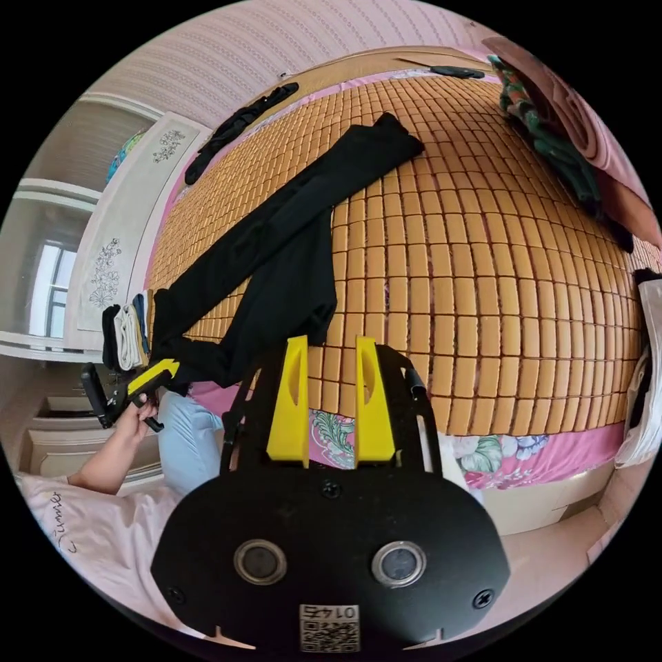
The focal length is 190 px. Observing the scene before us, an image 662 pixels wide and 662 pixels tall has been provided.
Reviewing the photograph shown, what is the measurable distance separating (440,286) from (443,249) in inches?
1.50

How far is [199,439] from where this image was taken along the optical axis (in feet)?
1.194

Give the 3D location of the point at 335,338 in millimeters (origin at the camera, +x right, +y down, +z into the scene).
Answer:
(2, 0, 196)

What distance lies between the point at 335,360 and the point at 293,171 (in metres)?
0.330

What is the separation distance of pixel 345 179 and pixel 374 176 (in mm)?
38

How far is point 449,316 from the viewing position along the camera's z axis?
149mm

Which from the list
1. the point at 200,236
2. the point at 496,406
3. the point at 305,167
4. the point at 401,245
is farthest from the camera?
the point at 200,236

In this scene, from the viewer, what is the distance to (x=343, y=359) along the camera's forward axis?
191 mm

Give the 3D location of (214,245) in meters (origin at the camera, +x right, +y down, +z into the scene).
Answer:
(-0.245, -0.192, 0.327)

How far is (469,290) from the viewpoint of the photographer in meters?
0.141

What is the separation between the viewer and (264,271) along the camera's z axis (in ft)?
0.831

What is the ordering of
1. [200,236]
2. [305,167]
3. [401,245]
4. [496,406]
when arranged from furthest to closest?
1. [200,236]
2. [305,167]
3. [401,245]
4. [496,406]

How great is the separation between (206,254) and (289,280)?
256 millimetres

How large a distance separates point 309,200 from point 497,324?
0.843 ft

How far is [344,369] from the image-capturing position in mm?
190

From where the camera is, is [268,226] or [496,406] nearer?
[496,406]

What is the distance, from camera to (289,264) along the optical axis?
232 millimetres

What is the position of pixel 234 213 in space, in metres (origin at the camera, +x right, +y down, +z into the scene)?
(-0.209, -0.263, 0.326)

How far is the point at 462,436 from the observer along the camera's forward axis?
0.136m

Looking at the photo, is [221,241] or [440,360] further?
[221,241]

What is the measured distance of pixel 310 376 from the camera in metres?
0.209

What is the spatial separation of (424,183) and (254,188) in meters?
0.328
